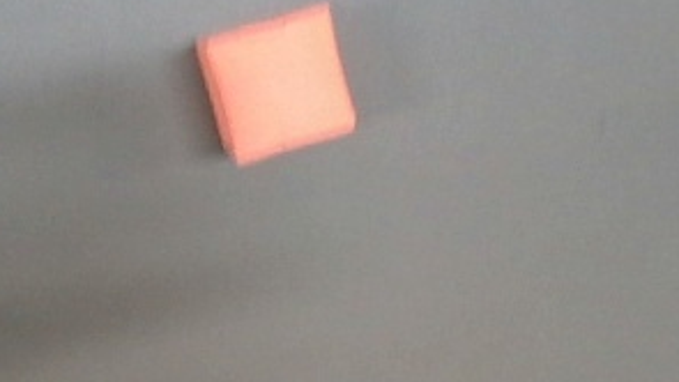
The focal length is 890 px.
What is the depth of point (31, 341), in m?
0.494
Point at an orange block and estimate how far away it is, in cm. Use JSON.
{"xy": [275, 83], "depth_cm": 43.4}
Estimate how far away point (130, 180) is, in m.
0.483
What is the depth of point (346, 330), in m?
0.519
